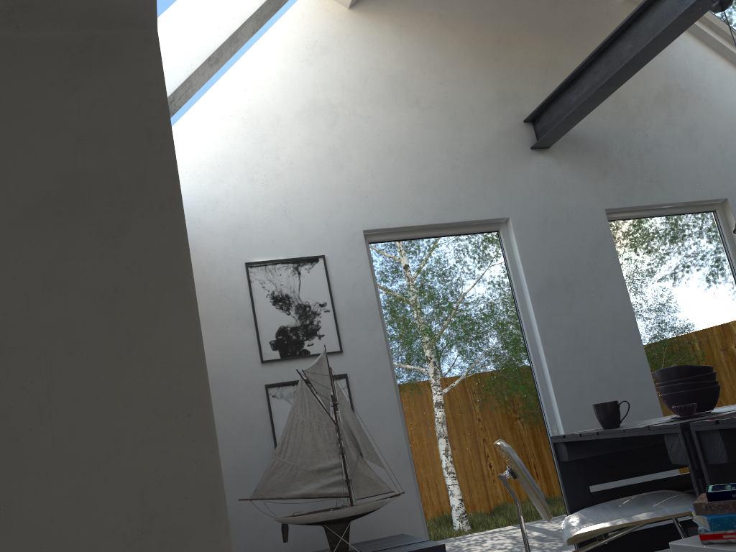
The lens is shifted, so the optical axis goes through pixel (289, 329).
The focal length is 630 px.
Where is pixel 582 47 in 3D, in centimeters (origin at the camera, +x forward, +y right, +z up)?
(438, 206, 197)

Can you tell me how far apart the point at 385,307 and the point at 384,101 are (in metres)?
1.33

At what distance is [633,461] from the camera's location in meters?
2.92

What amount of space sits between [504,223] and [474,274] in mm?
406

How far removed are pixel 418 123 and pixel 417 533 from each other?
98.0 inches

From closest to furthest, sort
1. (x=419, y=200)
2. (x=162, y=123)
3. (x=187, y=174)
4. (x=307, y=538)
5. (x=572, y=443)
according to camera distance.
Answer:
1. (x=162, y=123)
2. (x=572, y=443)
3. (x=307, y=538)
4. (x=187, y=174)
5. (x=419, y=200)

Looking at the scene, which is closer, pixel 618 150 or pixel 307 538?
pixel 307 538

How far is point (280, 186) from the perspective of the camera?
12.2ft

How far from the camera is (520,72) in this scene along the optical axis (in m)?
4.23

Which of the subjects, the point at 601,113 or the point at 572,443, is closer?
the point at 572,443

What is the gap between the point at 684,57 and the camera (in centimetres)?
453

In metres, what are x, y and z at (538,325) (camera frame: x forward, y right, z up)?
(3.83, 1.51, 0.03)

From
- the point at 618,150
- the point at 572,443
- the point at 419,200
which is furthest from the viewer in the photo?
the point at 618,150

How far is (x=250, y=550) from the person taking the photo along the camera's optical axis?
3.23 metres

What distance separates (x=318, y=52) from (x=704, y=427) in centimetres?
305

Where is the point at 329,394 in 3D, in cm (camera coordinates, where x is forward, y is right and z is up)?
(303, 19, -31)

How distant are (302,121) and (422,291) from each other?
50.0 inches

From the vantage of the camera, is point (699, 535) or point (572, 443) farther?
point (572, 443)

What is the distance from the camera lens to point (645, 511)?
2367 mm

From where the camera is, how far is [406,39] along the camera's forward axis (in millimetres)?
4122

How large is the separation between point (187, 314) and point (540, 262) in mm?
2979

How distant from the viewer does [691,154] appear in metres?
4.35

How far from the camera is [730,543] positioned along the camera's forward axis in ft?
5.35
